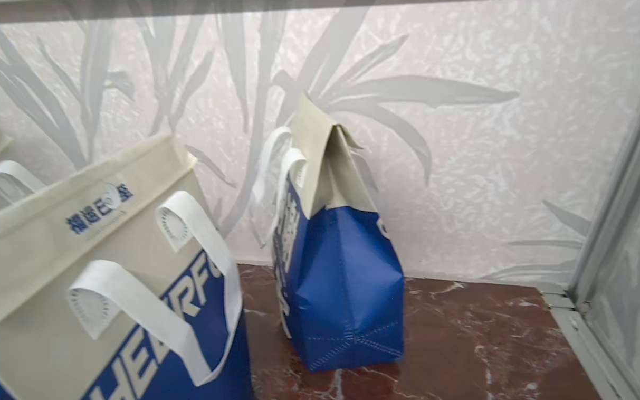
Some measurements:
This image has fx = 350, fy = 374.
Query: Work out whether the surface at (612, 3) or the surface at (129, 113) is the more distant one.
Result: the surface at (129, 113)
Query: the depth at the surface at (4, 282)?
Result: 144 millimeters
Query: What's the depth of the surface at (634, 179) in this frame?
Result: 490 millimeters
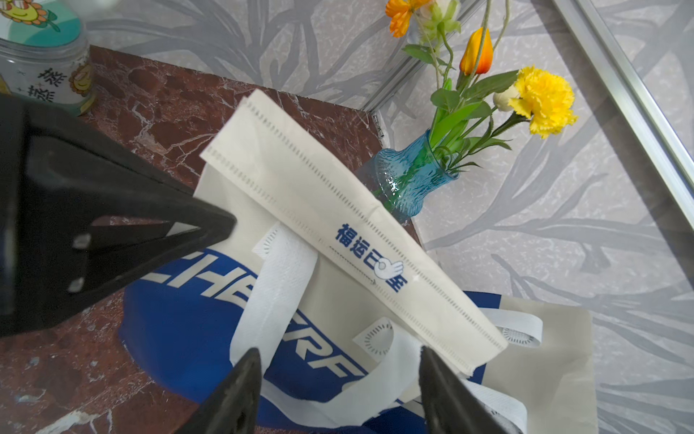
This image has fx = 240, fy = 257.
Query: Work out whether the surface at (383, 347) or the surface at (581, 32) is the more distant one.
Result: the surface at (581, 32)
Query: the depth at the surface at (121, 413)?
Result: 220 millimeters
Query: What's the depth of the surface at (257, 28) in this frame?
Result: 413 millimeters
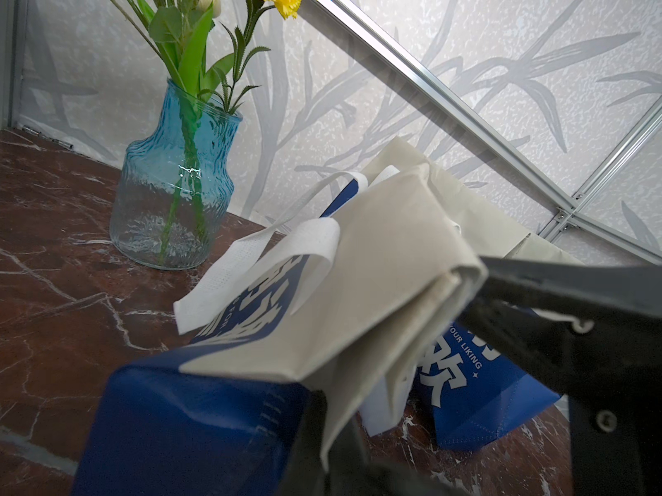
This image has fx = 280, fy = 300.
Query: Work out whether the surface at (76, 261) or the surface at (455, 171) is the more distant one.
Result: the surface at (455, 171)
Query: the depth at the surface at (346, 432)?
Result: 73 millimeters
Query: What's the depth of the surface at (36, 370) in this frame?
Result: 207 millimeters
